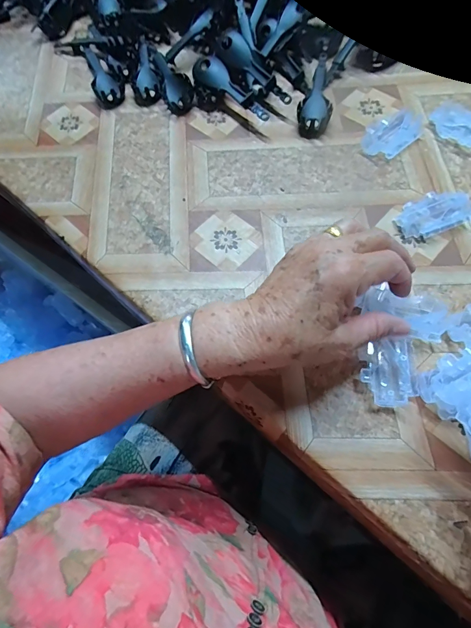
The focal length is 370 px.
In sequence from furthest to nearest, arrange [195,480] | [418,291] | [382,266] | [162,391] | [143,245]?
1. [195,480]
2. [143,245]
3. [418,291]
4. [162,391]
5. [382,266]

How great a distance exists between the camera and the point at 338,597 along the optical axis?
0.410 meters

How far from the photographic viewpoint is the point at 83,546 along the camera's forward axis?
8.74 inches

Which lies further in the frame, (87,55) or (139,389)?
(87,55)

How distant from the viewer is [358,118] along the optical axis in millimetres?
419

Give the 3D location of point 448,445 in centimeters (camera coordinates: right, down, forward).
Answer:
(16.1, 9.9, 27.4)

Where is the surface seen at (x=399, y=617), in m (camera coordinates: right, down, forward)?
(0.177, 0.327, 0.387)

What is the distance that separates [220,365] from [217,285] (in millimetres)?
118

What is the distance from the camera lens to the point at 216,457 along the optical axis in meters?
0.445

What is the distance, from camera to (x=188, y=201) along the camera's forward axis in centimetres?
39.0

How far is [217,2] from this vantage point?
44.3cm

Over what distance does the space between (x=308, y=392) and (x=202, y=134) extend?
0.314 meters

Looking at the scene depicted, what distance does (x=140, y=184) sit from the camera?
40.3 centimetres

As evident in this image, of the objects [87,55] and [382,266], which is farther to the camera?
[87,55]

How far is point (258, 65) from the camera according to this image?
431mm

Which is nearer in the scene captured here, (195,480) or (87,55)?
(195,480)

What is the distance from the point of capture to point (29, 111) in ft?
1.493

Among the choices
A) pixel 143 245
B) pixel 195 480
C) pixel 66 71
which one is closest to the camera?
pixel 143 245

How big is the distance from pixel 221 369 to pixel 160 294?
13.2cm

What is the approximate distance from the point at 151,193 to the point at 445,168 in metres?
0.309

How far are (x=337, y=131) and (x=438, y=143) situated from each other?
10.6cm

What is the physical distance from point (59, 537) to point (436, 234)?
38.3cm

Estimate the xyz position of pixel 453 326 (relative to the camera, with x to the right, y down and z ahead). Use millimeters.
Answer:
(182, 11, 305)
